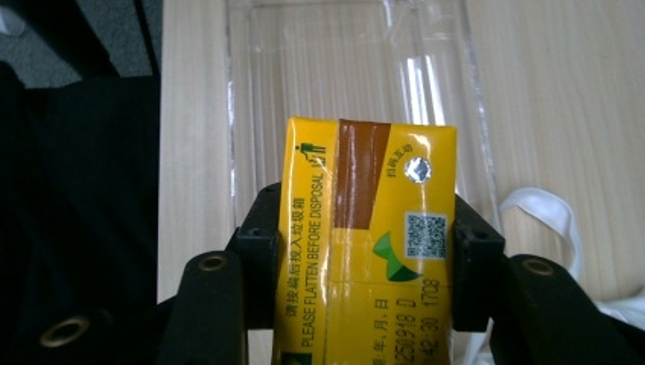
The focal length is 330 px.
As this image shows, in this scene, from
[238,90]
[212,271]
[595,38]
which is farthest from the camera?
[595,38]

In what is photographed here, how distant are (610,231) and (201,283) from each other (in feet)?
1.11

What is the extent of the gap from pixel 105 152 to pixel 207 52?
14.5 centimetres

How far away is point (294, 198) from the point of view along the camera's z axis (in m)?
0.08

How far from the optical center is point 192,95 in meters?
0.27

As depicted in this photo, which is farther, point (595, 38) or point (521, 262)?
point (595, 38)

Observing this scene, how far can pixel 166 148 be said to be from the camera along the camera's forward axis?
0.26 m

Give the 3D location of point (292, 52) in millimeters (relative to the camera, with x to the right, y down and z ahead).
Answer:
(-25, -111, 282)

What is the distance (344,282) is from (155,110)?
33.0cm

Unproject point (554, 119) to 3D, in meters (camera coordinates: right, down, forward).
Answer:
(0.203, -0.055, 0.287)

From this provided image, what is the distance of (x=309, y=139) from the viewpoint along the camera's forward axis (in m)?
0.08

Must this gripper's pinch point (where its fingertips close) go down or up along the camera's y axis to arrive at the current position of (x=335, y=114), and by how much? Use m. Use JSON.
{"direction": "up", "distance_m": 0.063}

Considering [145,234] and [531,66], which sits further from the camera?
[145,234]

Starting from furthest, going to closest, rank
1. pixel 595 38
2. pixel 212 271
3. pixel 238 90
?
1. pixel 595 38
2. pixel 238 90
3. pixel 212 271

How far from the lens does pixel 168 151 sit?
263 millimetres

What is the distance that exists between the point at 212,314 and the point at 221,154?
22.5 cm

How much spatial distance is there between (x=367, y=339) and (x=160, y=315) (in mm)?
44

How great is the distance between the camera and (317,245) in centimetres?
7.6

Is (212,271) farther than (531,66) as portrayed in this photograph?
No

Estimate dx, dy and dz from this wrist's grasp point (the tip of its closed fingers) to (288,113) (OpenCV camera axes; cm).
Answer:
(-3.7, -6.3, 16.0)

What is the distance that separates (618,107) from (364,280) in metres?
0.35

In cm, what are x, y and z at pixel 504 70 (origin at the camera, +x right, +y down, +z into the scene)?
(16.2, -9.9, 29.2)

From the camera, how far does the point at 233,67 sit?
0.28 m

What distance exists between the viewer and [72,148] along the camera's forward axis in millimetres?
313

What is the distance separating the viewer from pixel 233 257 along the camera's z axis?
0.07m

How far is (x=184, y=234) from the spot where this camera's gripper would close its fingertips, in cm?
18.6

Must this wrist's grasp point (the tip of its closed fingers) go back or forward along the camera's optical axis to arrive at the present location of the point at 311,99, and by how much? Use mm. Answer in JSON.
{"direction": "forward", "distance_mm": 164}
